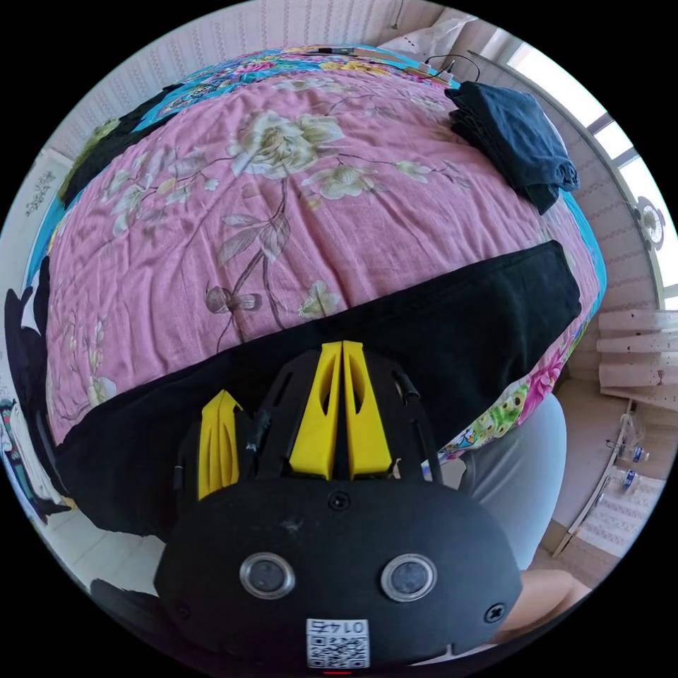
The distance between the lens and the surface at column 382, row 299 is 15.3 cm.
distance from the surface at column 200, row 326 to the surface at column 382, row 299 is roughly 15.5 cm
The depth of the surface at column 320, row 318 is 15.7 cm.
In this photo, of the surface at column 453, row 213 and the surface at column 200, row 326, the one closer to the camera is the surface at column 200, row 326.
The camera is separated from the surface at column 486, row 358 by 15.3 cm.
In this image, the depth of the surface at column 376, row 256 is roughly 16.0 cm.
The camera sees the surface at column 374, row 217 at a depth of 16.0 cm.
